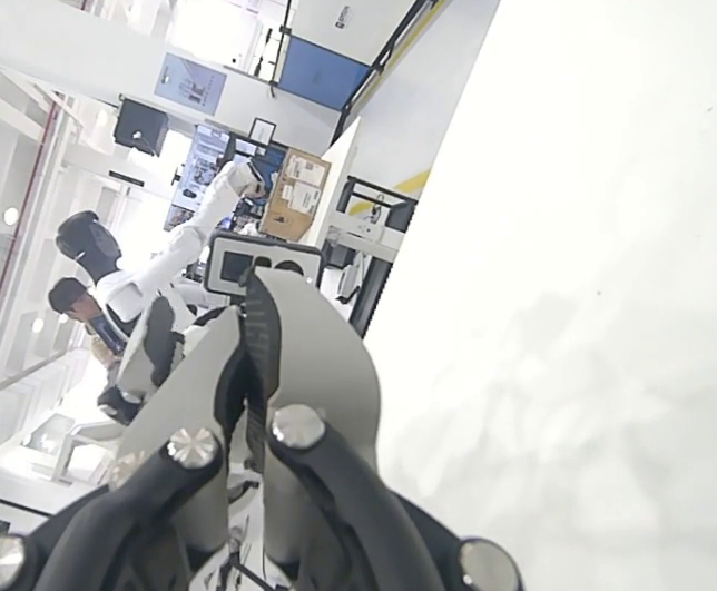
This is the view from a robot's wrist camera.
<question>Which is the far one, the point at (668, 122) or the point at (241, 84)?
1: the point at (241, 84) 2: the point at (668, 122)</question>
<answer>1</answer>
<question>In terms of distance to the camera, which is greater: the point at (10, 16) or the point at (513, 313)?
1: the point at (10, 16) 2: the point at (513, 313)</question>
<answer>1</answer>
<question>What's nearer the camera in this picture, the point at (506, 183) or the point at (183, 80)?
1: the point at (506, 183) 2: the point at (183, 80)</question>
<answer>1</answer>
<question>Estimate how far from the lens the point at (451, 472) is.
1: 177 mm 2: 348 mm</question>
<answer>2</answer>
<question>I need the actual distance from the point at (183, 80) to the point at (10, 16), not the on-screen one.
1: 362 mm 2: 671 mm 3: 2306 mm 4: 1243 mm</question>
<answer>4</answer>
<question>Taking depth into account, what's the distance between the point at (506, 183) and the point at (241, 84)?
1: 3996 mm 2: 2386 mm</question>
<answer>1</answer>
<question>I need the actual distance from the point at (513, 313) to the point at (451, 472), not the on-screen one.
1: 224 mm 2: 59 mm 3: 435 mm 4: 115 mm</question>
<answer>4</answer>
